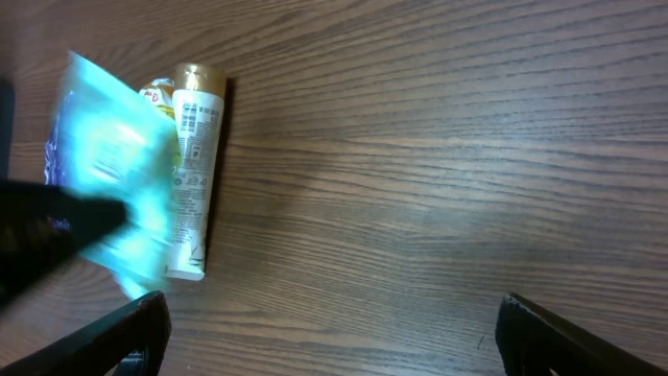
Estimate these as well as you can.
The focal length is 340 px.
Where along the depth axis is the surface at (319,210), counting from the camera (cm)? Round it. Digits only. 30
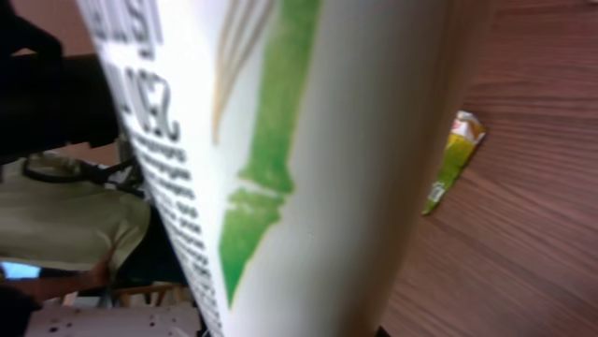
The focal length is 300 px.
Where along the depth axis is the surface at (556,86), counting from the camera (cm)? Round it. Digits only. 33
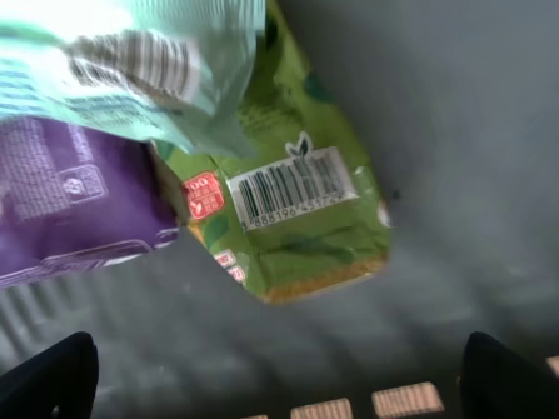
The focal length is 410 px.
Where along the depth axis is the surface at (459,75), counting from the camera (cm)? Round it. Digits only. 15
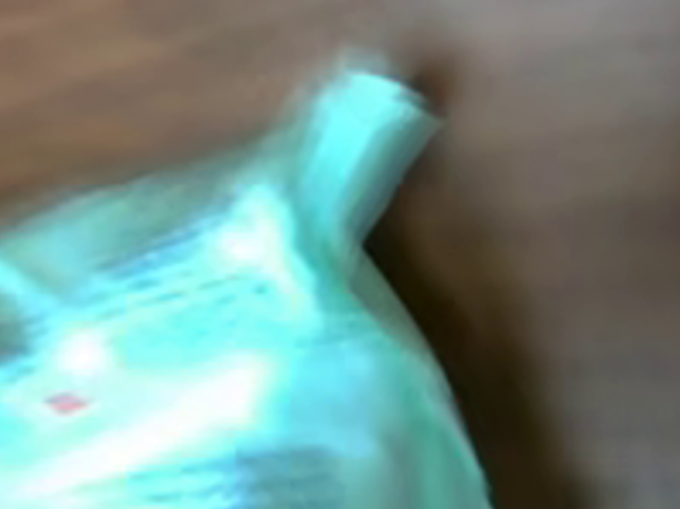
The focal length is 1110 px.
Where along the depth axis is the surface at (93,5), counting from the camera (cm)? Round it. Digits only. 15
